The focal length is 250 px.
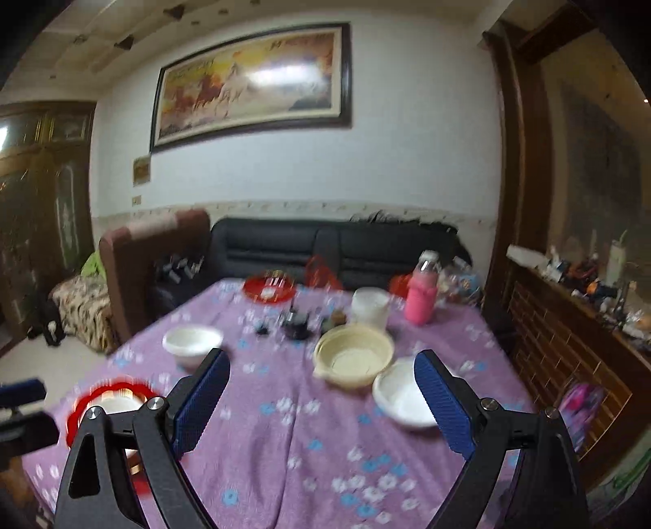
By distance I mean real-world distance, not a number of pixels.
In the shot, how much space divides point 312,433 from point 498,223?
66.71 inches

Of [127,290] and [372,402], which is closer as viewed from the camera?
[372,402]

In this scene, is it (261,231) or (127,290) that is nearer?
(127,290)

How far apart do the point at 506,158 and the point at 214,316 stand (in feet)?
6.06

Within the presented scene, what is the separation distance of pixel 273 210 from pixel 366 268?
0.85 metres

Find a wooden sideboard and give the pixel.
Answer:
(570, 338)

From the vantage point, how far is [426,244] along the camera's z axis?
1522 millimetres

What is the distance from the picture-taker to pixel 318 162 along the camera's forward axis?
5.489 ft

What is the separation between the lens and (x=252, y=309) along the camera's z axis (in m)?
0.70

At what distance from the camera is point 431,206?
5.375 ft

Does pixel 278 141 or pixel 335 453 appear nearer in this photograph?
pixel 335 453

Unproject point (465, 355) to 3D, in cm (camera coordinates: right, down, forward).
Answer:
(33.2, 17.1, 49.1)

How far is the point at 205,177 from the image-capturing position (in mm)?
1842

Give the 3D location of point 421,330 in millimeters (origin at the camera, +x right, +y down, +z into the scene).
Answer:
(260, 129, 608)

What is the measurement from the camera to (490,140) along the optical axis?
1356mm

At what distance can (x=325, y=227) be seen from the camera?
1637mm

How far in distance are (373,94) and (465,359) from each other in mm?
1798

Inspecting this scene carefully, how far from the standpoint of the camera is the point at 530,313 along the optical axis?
35.25 inches
